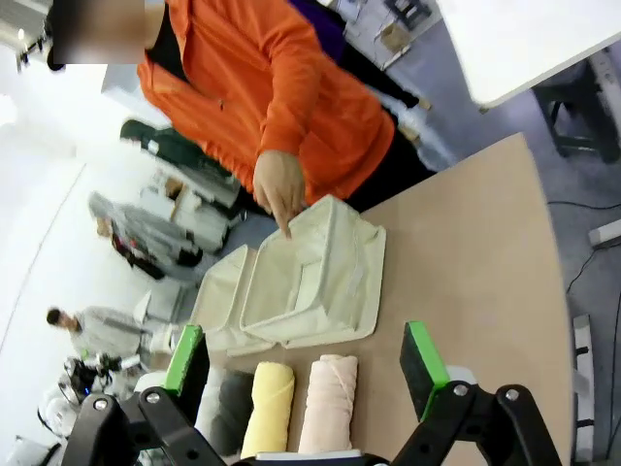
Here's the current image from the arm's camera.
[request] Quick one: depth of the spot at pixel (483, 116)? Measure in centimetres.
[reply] 166
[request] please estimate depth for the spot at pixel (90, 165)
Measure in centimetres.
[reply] 521
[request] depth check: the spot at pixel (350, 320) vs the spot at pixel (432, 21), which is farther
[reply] spot at pixel (432, 21)
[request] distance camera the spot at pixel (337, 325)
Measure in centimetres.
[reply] 54
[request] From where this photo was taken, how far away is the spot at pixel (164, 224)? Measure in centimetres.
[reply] 267
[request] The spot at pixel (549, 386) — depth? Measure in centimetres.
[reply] 30
